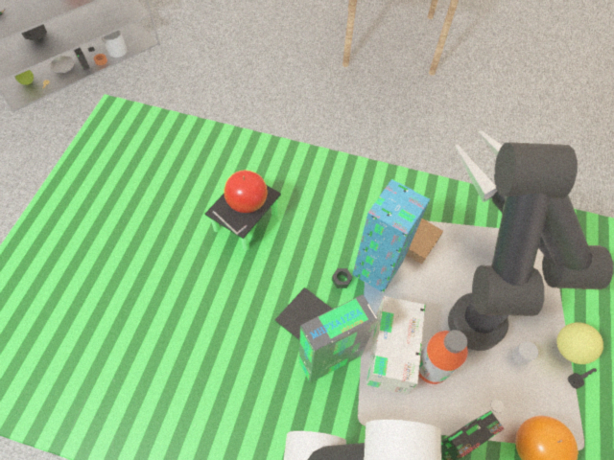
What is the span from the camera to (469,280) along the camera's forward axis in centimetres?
90.6

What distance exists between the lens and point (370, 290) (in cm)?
89.1

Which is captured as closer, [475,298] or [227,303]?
[475,298]

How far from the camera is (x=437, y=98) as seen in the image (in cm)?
211.5

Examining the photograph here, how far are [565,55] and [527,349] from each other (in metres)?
1.946

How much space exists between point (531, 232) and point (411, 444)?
0.364 meters

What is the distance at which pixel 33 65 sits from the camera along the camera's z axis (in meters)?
1.928

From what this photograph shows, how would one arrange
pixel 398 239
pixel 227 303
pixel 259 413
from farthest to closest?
pixel 227 303 → pixel 259 413 → pixel 398 239

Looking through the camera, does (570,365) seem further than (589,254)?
Yes

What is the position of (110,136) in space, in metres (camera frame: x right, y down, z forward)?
(-0.415, -0.198, 1.054)

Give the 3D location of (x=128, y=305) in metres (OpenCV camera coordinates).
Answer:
(-0.311, 0.131, 0.867)

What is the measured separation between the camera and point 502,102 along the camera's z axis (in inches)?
83.23

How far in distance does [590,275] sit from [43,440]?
0.878m

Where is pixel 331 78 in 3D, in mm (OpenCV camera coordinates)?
(106, -658, 2158)

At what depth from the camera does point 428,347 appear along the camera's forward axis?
0.746 m

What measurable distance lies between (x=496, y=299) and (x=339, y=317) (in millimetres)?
225

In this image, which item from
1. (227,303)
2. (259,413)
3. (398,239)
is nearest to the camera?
(398,239)

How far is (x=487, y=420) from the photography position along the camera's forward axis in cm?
70.2

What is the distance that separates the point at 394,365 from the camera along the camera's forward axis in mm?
748

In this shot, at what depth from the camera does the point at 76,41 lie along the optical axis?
2003 mm

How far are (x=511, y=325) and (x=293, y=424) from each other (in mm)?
411

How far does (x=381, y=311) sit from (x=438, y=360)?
0.383 feet

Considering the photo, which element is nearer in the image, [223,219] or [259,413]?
[259,413]
